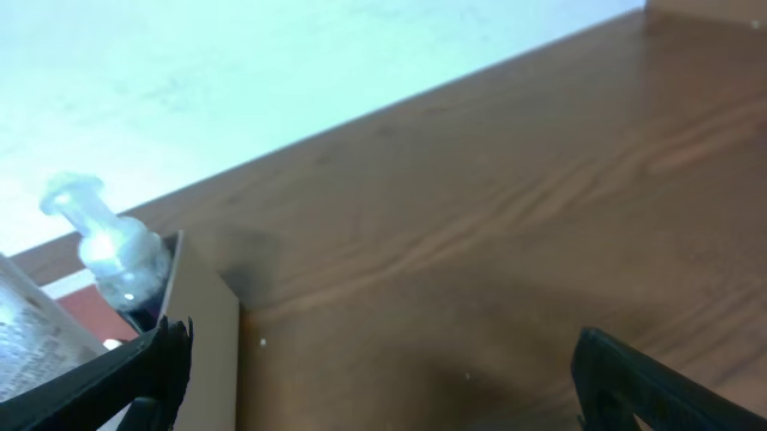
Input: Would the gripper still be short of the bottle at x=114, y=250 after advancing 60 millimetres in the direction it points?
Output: Yes
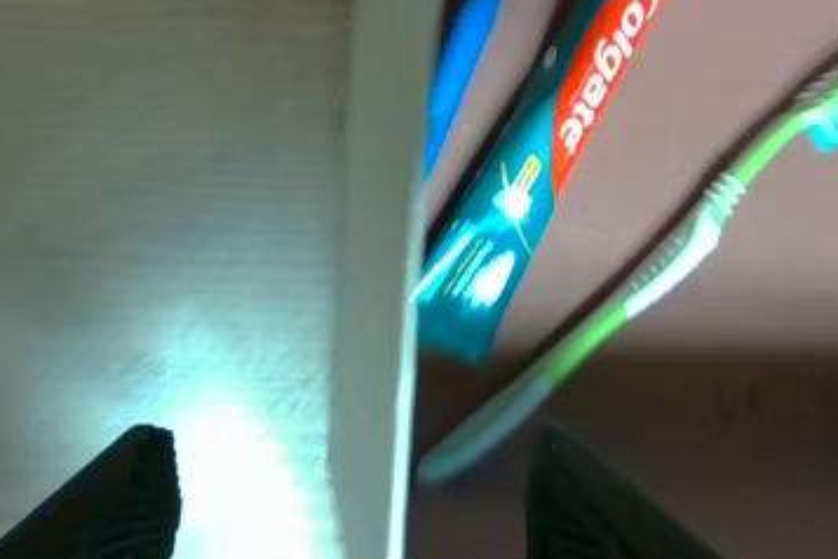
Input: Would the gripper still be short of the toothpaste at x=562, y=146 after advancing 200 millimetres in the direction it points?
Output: No
